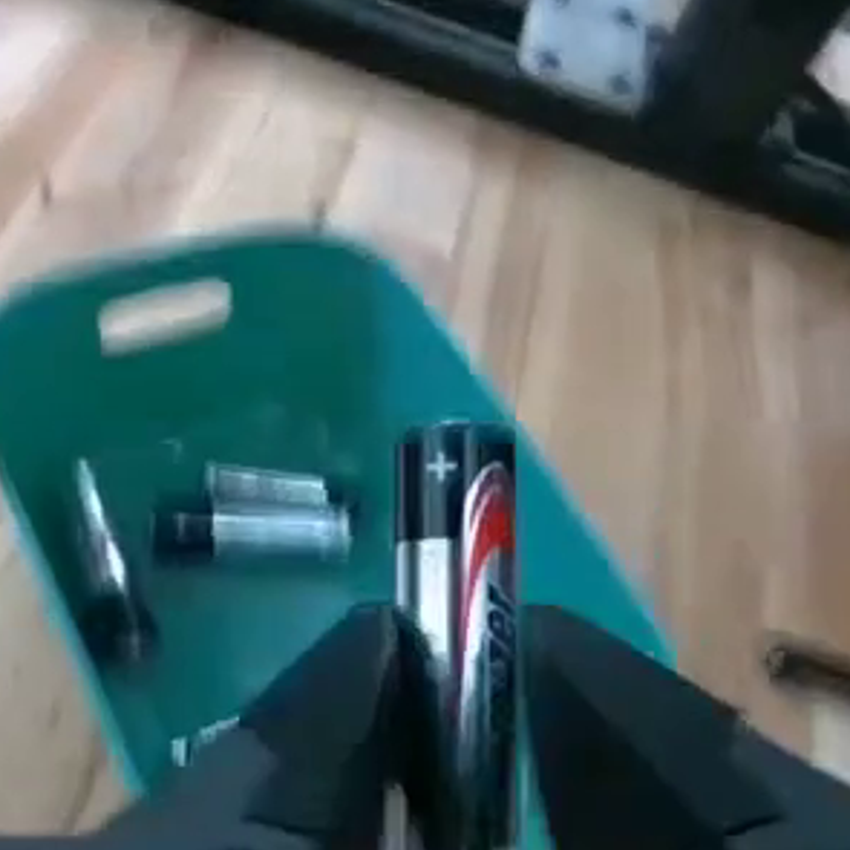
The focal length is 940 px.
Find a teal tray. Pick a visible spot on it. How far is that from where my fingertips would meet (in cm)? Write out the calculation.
Where the fingertips would meet: pixel (471, 650), depth ≈ 11.0 cm
Teal tray: pixel (309, 364), depth ≈ 24.8 cm
Ahead = object depth - fingertip depth = 24.8 - 11.0 = 13.8 cm
Right of the fingertips ≈ -3.0 cm
Down from the fingertips ≈ -5.2 cm
Total distance = √(ahead² + right² + down²) = √(13.8² + (-3.0)² + (-5.2)²) = 15.0 cm
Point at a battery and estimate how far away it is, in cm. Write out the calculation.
Position in the image: (456, 459)
Edge pixels: (414, 655), (518, 652)
Span in pixels = √((518 - 414)² + (655 - 652)²) = 104 px
True span ≈ 1.1 cm
Distance from the camera = focal length · true span / span in pixels = 940 · 1.1 / 104 = 9.9 cm
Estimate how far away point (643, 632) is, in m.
0.191
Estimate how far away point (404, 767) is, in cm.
9.6
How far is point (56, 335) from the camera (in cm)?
20.9
